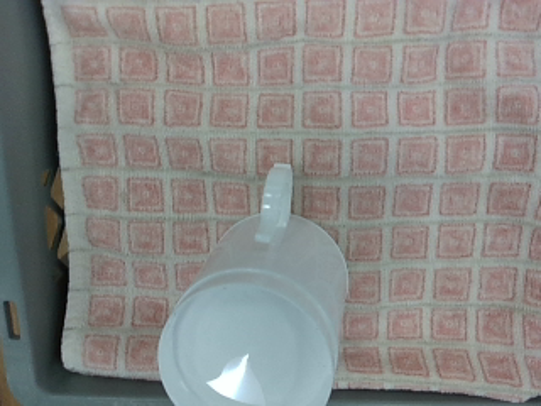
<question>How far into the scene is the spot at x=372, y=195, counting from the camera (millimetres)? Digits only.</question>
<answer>249</answer>
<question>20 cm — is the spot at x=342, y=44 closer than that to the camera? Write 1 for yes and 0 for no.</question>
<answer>0</answer>
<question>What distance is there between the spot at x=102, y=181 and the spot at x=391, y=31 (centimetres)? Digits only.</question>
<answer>15.6</answer>
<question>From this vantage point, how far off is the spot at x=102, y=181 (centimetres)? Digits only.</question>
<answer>25.9</answer>
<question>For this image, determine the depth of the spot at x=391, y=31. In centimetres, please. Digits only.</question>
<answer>23.3</answer>
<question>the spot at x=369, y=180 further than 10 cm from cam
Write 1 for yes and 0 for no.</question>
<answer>1</answer>
